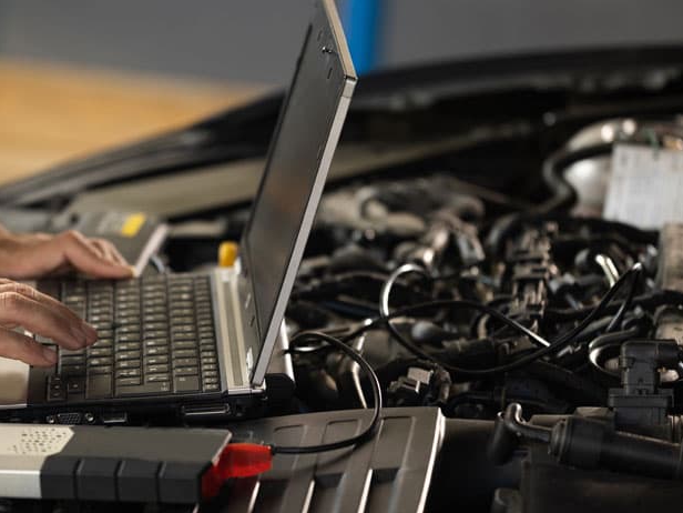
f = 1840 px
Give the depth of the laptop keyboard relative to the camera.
I'd estimate 1.35 m.
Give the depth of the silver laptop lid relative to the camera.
I'd estimate 1.29 m.
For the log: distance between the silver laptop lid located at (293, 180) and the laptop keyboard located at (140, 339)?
0.17 m or so.
